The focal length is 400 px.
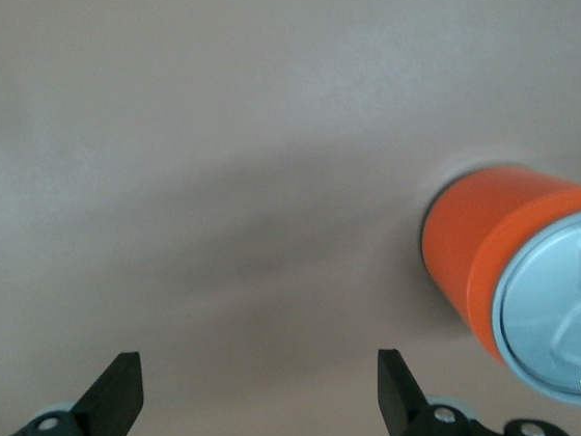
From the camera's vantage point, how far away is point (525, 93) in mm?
470

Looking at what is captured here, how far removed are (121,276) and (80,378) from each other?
0.192 meters

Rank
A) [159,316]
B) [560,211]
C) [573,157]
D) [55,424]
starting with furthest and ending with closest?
[159,316] → [573,157] → [560,211] → [55,424]

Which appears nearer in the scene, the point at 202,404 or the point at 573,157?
the point at 573,157

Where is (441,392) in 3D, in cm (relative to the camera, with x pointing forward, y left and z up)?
(57.6, -21.5, -25.0)

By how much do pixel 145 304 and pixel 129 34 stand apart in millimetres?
364

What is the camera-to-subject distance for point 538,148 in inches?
19.05

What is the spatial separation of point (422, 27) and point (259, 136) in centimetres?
23.1

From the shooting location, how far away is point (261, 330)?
22.59 inches

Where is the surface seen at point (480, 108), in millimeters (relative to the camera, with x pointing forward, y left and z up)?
(478, -228, 131)

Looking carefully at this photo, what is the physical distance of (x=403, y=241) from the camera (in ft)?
1.723

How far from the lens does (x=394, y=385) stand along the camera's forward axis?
0.125 meters

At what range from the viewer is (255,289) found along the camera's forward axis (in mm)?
559

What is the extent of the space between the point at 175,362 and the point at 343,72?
0.472 m

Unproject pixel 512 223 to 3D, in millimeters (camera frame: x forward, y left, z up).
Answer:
(334, -184, -5)

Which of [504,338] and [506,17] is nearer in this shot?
[504,338]

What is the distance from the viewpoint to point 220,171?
0.522m

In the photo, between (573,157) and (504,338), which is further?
(573,157)

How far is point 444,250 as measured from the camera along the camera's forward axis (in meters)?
0.425

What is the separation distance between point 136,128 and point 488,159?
0.446 meters

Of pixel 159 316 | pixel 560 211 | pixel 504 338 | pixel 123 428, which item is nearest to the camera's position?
pixel 123 428

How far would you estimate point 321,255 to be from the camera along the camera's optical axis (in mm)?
539

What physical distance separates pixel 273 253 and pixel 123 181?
223mm
